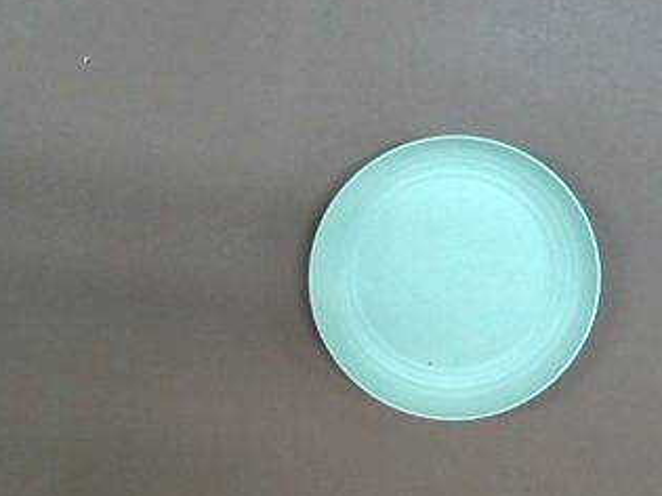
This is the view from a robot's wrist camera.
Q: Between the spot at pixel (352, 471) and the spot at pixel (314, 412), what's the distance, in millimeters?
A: Looks like 61 mm.
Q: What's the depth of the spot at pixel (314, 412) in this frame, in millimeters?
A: Depth: 681 mm.
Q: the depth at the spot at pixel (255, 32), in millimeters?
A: I'd say 628 mm.
